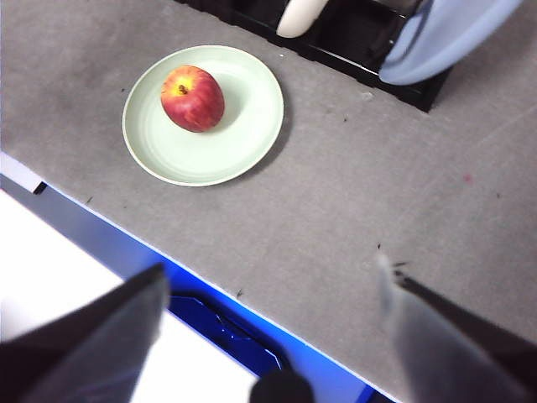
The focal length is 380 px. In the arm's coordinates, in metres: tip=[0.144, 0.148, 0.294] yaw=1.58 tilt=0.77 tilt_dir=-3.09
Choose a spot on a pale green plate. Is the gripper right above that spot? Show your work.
Pale green plate: pixel (179, 155)
Where the gripper would land: (284, 330)
Error right in the image ≈ -0.130 m
Error up in the image ≈ 0.206 m
Image right, in the arm's axes = (cos(yaw), sin(yaw)) = (cos(1.58), sin(1.58)) = (-0.009, 1.000)
Image up, in the arm's axes = (-sin(yaw), cos(yaw)) = (-1.000, -0.009)
Move = error right × image right + error up × image up = -0.130 × (-0.009, 1.000) + 0.206 × (-1.000, -0.009) = (-0.205, -0.132) m
Target = tip + move = (0.144, 0.148) + (-0.205, -0.132) = (-0.061, 0.016) m
Distance to move = √((-0.205)² + (-0.132)²) = 0.244 m
Lined up (within 0.02 m)? 0.244 ≥ 0.02, so no
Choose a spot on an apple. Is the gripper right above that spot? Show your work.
Apple: pixel (190, 94)
Where the gripper would land: (284, 330)
Error right in the image ≈ -0.104 m
Error up in the image ≈ 0.246 m
Image right, in the arm's axes = (cos(yaw), sin(yaw)) = (cos(1.58), sin(1.58)) = (-0.009, 1.000)
Image up, in the arm's axes = (-sin(yaw), cos(yaw)) = (-1.000, -0.009)
Move = error right × image right + error up × image up = -0.104 × (-0.009, 1.000) + 0.246 × (-1.000, -0.009) = (-0.245, -0.106) m
Target = tip + move = (0.144, 0.148) + (-0.245, -0.106) = (-0.101, 0.042) m
Distance to move = √((-0.245)² + (-0.106)²) = 0.267 m
Lined up (within 0.02 m)? 0.267 ≥ 0.02, so no
